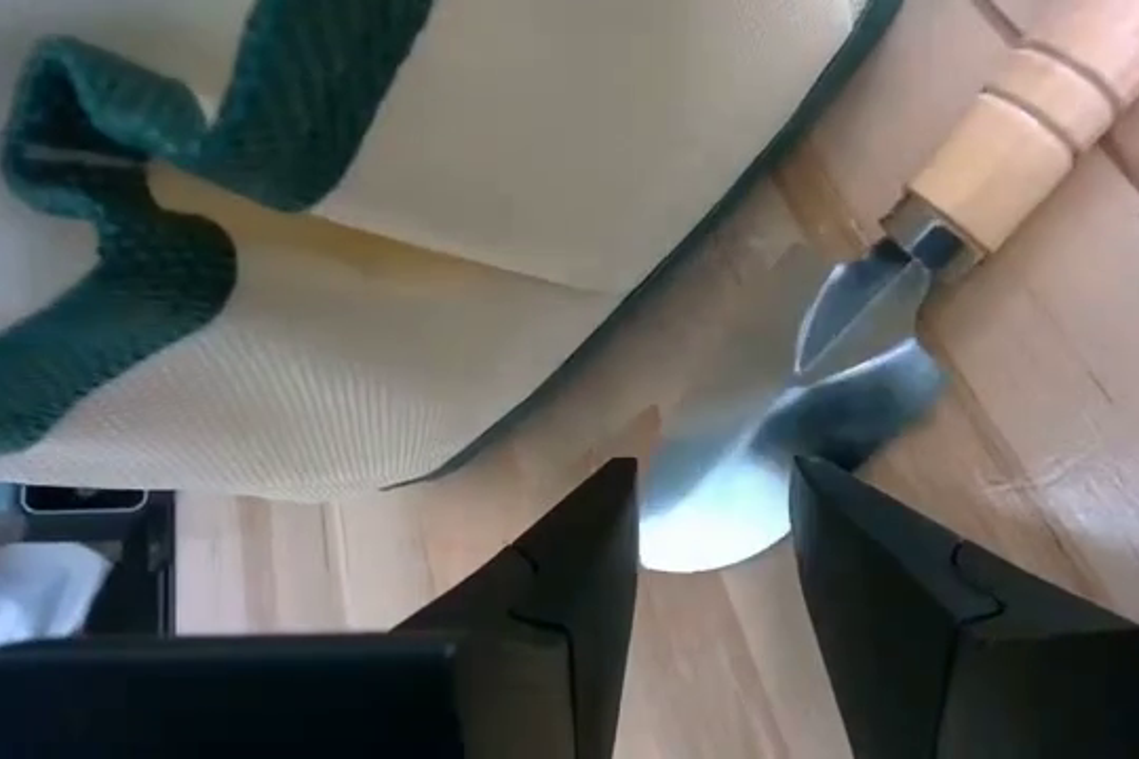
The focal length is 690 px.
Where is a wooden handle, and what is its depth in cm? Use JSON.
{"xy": [1091, 60], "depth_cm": 8.4}
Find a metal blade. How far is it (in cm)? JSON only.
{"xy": [823, 378], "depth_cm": 10.6}
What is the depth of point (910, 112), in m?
0.106
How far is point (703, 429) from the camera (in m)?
0.121
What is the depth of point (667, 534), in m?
0.121
